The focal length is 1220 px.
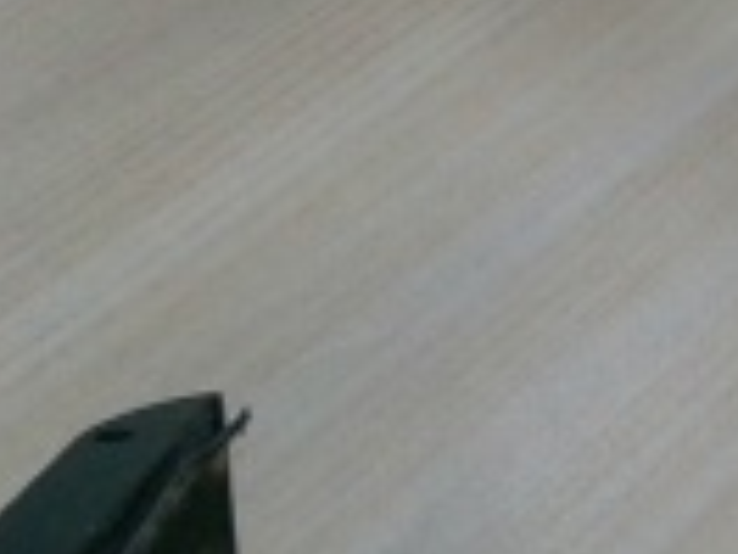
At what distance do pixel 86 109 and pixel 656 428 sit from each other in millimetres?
83

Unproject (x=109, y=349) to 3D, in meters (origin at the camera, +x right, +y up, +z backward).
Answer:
(-0.028, -0.008, -0.140)

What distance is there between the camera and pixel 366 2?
0.168 meters

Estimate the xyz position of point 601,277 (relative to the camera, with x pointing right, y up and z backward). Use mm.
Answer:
(27, 0, -138)

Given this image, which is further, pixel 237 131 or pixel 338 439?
pixel 237 131

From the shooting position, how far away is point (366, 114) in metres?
0.156

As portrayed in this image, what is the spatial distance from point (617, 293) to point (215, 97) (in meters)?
0.058

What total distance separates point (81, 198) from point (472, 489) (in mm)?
61

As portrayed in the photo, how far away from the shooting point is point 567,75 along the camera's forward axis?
0.156m

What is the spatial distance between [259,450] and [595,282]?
0.042 metres

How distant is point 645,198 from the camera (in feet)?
0.471

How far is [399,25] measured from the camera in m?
0.165

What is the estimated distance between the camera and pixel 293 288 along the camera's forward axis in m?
0.142

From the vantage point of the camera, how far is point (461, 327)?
0.136 meters

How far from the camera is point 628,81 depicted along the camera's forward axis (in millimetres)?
155

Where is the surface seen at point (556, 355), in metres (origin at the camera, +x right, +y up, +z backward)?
(0.021, -0.009, -0.133)

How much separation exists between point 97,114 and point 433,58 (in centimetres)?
4.3

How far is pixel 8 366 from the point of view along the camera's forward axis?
0.459ft

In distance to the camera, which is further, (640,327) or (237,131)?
(237,131)

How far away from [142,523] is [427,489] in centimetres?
5.1
